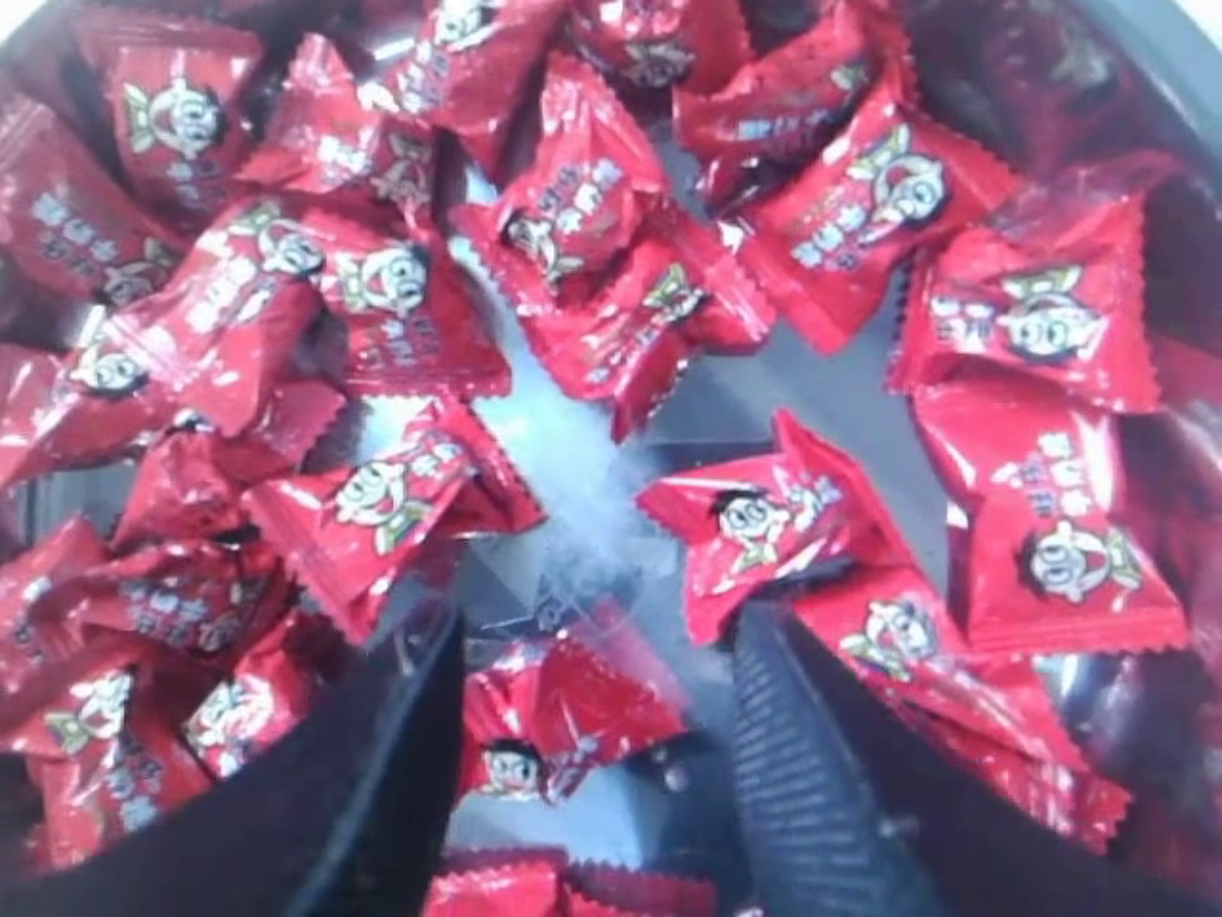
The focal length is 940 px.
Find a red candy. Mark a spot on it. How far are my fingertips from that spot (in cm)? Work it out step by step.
Where the fingertips would meet: at (603, 668), depth ≈ 12.0 cm
Red candy: at (757, 520), depth ≈ 14.6 cm
Ahead = object depth - fingertip depth = 14.6 - 12.0 = 2.6 cm
Right of the fingertips ≈ 2.4 cm
Down from the fingertips ≈ -1.6 cm
Straight-line distance = √(ahead² + right² + down²) = √(2.6² + 2.4² + (-1.6)²) = 3.9 cm
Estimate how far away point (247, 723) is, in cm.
15.1
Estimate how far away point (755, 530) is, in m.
0.15
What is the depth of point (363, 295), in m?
0.15
